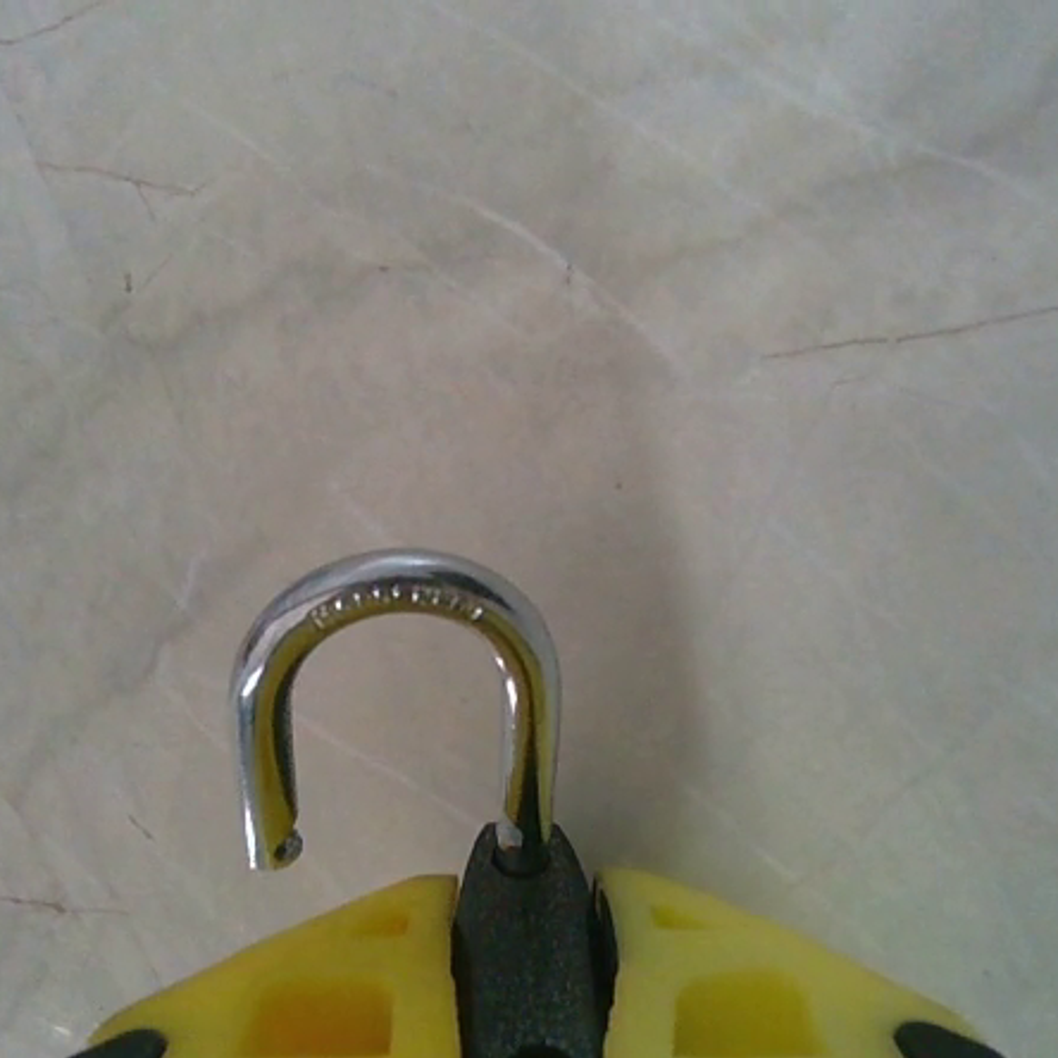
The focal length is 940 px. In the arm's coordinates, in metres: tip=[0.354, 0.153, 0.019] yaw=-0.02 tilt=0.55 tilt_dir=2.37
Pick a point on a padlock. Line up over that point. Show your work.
Padlock: at (527, 978)
Spot straight below the gripper: (554, 897)
Error right in the image: about 0.008 m (measured parallel to the ground, though from here the point appears left of the landing spot)
Error up in the image: about 0.005 m (measured parallel to the ground, though from here the point appears below the landing spot)
Image right, in the arm's axes = (cos(yaw), sin(yaw)) = (cos(-0.02), sin(-0.02)) = (1.000, -0.020)
Image up, in the arm's axes = (-sin(yaw), cos(yaw)) = (0.020, 1.000)
Move = error right * image right + error up * image up = 0.008 * (1.000, -0.020) + 0.005 * (0.020, 1.000) = (0.008, 0.005) m
Target = tip + move = (0.354, 0.153) + (0.008, 0.005) = (0.362, 0.158) m
Distance to move = sqrt(0.008^2 + 0.005^2) = 0.009 m
Lined up to begin with (within 0.02 m)? 0.009 < 0.02, so yes
